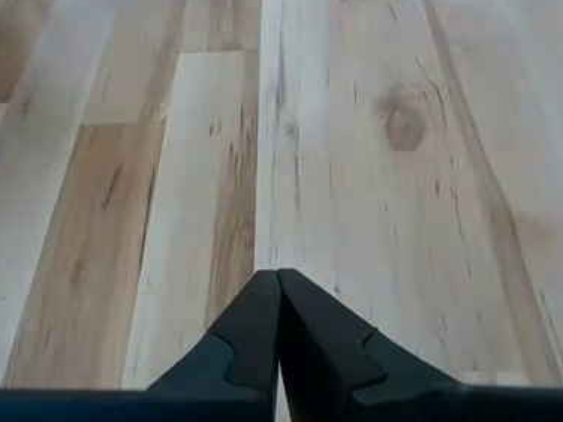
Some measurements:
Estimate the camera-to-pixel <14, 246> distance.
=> around 0.191 m
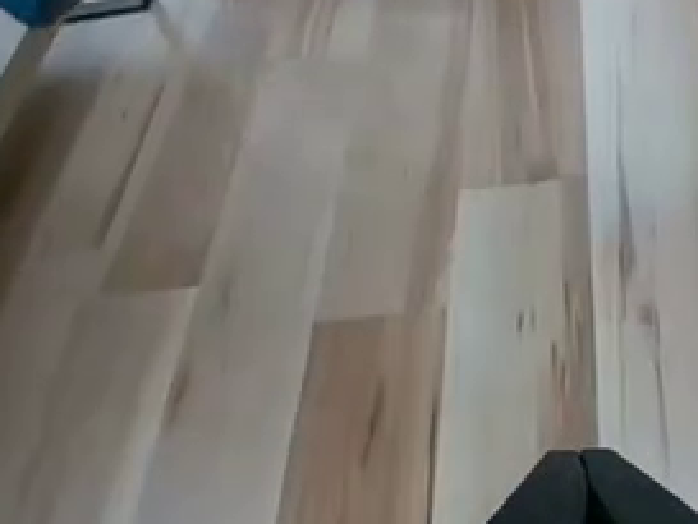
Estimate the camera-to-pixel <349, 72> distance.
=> around 0.344 m
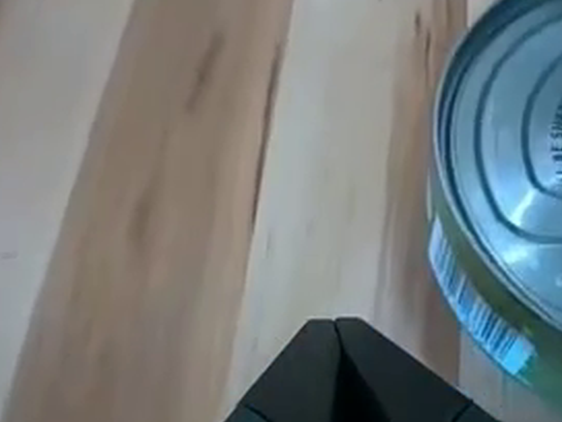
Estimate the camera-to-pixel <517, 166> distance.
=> around 0.109 m
